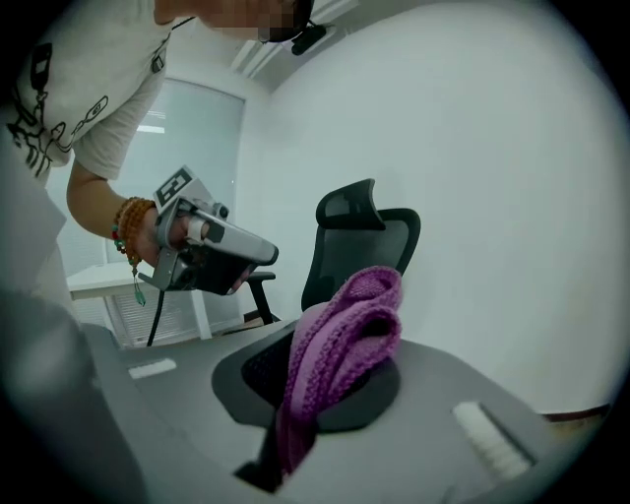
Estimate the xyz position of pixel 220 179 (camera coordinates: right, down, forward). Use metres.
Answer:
(-0.876, -0.645, 1.174)

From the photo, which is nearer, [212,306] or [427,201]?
[427,201]

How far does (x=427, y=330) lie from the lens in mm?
552

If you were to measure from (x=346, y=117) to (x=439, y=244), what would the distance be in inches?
37.84

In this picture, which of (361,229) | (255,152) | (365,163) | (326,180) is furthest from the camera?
(255,152)

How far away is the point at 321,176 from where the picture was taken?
3.199 feet

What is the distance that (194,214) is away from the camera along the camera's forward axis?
136 millimetres

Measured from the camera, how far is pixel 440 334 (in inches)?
20.41

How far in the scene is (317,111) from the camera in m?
0.962

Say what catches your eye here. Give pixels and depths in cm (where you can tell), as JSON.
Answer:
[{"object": "chair", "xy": [358, 242], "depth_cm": 55.0}, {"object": "cloth", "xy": [346, 340]}]

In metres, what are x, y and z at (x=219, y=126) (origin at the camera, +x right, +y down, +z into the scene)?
(-0.936, -1.204, 1.061)

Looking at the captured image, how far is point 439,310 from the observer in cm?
53.0

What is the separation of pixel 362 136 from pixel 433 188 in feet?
1.687

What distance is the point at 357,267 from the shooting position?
1.717 ft

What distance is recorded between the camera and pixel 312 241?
105.4 cm

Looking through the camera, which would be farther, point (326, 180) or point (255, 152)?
point (255, 152)

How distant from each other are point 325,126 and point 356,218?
874 mm

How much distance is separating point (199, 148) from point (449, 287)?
79.21 inches
